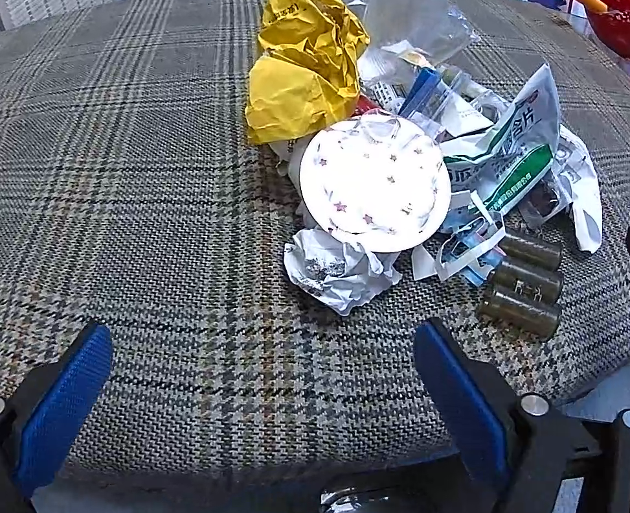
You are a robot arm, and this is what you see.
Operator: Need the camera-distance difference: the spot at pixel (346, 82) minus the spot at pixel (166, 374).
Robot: 3.9cm
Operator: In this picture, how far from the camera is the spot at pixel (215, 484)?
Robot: 14.8cm
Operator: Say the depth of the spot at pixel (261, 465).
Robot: 14.5cm
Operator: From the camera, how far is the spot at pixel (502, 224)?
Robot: 19.0cm
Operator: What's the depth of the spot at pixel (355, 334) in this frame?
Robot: 17.6cm
